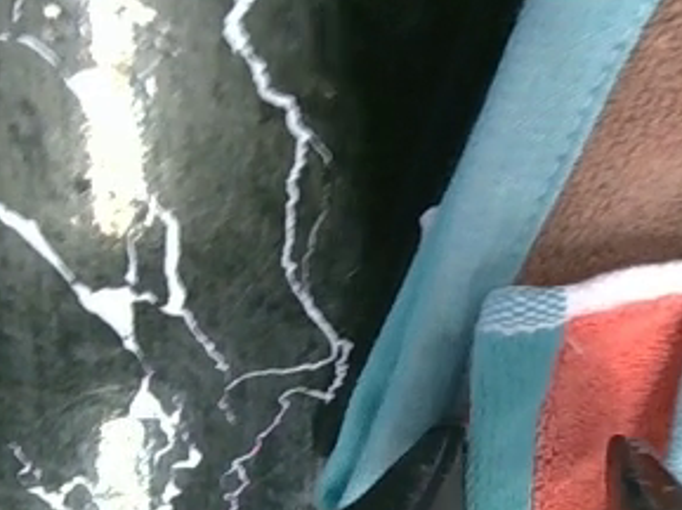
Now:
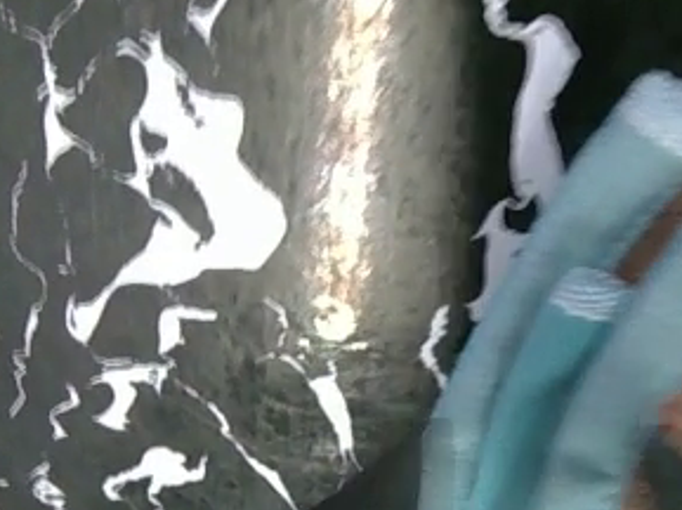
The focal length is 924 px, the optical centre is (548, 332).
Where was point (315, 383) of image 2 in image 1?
[76, 81]
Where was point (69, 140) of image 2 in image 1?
out of view
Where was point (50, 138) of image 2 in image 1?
out of view
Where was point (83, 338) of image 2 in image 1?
out of view
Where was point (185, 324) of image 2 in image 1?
out of view
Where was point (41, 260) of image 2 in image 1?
out of view
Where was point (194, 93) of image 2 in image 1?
out of view
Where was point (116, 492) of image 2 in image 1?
out of view
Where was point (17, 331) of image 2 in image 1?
out of view
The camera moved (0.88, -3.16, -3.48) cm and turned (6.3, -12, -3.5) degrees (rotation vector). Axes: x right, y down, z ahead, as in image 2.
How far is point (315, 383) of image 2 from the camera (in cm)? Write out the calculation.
In image 1: (76, 81)
Lens distortion: small
Corrected for the turn = (76, 81) rotated by (-6.3, 12, 3.5) degrees = (318, 182)
Disparity in y = 182 - 383 = -201 px
Pixels from centre = 182 - 332 = -150 px
Depth = (focal length * move down - pixels from centre * move ahead) / disparity = (924 * (-3.16) - (-150) * (-3.48)) / (-201) = (-2919.84 - 522) / (-201) = -3441.84 / (-201) = 17.1 cm
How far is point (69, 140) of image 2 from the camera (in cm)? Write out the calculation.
In image 1: out of view, so can't triangulate
Depth by eye ≈ 14.8 cm
